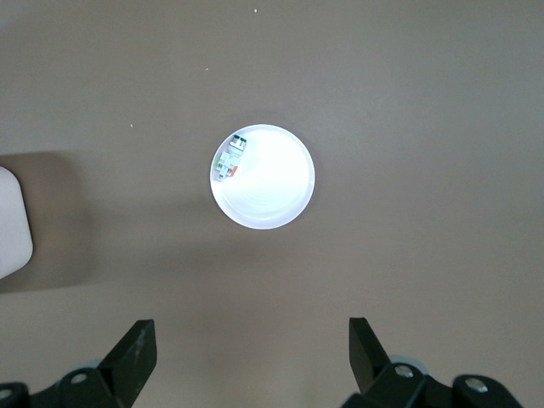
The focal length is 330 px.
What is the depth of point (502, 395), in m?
0.091
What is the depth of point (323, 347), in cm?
63.8
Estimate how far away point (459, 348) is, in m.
0.636
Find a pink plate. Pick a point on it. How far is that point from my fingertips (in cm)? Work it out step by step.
Where the fingertips would meet: pixel (252, 325), depth ≈ 16.4 cm
Pink plate: pixel (276, 183), depth ≈ 59.2 cm
Ahead = object depth − fingertip depth = 59.2 − 16.4 = 42.8 cm
Right of the fingertips ≈ 1.6 cm
Down from the fingertips ≈ -10.0 cm
Straight-line distance = √(ahead² + right² + down²) = √(42.8² + 1.6² + (-10.0)²) = 44.0 cm
